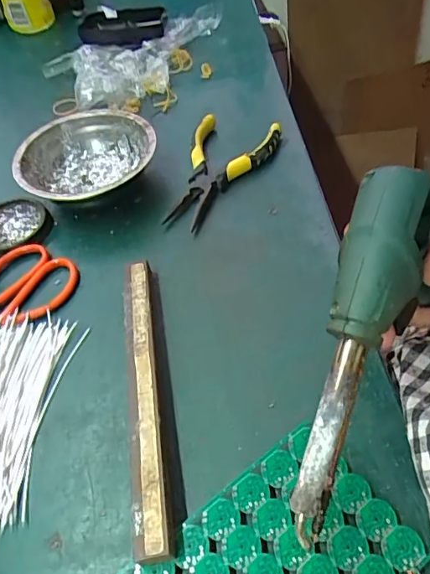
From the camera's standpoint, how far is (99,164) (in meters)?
0.443

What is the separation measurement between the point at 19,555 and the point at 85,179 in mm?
307

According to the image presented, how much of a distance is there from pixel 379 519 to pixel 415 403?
0.227 ft

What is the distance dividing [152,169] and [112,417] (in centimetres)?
24.2

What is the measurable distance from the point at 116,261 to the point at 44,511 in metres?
0.201

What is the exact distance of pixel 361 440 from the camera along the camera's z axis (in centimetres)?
28.2

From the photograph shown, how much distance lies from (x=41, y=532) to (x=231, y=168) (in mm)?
318

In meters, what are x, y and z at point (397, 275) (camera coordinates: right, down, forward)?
(0.085, -0.005, 0.216)

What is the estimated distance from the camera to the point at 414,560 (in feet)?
0.764

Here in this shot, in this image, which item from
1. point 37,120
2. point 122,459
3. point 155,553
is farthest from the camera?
point 37,120

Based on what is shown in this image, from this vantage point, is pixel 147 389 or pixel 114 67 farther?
pixel 114 67

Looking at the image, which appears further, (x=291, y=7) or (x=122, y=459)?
(x=291, y=7)

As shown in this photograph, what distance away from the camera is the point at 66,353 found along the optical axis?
355mm

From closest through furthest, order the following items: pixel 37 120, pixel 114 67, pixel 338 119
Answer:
pixel 114 67 → pixel 37 120 → pixel 338 119

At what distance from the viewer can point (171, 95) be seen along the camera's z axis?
0.512 m

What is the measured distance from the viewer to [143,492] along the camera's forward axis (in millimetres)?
264

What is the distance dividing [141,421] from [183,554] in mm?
80

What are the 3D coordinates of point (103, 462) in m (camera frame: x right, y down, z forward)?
(-0.071, 0.113, 0.300)

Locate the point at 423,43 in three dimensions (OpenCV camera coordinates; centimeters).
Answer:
(36.6, -42.5, 82.8)

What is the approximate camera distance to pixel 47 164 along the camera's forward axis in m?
0.462

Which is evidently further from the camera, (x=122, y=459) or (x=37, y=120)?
(x=37, y=120)

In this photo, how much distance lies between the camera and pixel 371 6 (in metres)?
0.800

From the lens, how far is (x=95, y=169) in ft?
1.448
